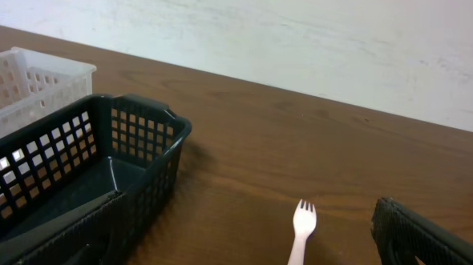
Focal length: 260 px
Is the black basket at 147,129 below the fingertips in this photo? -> No.
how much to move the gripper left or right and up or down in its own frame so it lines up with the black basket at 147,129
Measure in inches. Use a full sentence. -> Aligning the claw with the black basket at 147,129 in the gripper's frame takes 4.6in left and 2.5in down.
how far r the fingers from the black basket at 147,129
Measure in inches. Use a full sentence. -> The black basket at 147,129 sits 9.3in from the gripper's fingertips.
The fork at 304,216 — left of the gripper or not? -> No
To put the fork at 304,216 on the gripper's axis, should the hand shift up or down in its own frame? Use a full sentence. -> In the gripper's own frame, pointing straight at the fork at 304,216 requires the gripper to move down.
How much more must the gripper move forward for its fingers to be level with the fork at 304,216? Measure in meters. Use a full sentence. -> The forward distance from the fingertips along the approach axis to the fork at 304,216 is 0.156m.
